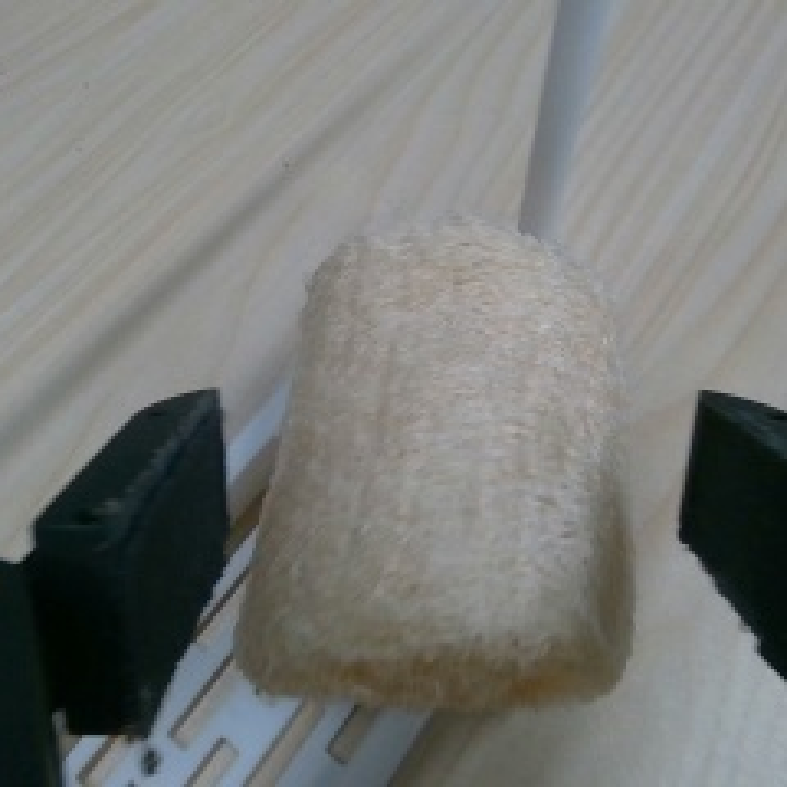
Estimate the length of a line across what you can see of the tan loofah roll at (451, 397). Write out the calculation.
Real size ≈ 8.3 cm
Opposite edges: (427, 707), (465, 220)
Size in the image = √((465 - 427)² + (707 - 220)²) = 488 px
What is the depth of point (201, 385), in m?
0.181
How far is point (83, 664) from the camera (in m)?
0.068
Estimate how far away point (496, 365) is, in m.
0.119
